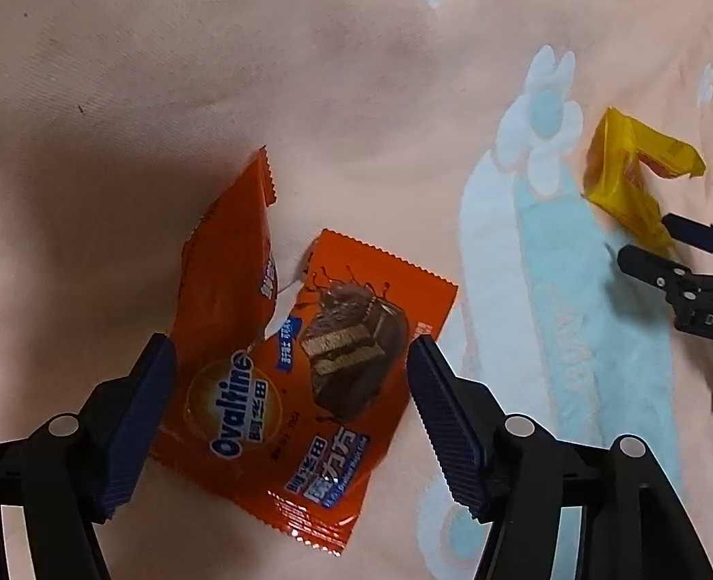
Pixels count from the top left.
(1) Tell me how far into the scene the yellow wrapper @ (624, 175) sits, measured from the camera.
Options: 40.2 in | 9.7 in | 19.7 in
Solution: 9.7 in
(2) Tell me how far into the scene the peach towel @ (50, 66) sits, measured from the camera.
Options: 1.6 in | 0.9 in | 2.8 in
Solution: 2.8 in
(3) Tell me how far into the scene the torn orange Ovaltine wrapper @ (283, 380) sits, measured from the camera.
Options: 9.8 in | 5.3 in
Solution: 5.3 in
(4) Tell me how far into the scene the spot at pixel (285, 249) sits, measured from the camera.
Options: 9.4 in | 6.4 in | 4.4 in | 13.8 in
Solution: 6.4 in
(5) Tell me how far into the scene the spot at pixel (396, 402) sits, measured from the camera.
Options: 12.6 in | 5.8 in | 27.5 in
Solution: 5.8 in
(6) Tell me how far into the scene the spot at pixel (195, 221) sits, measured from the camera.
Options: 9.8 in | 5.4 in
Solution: 5.4 in
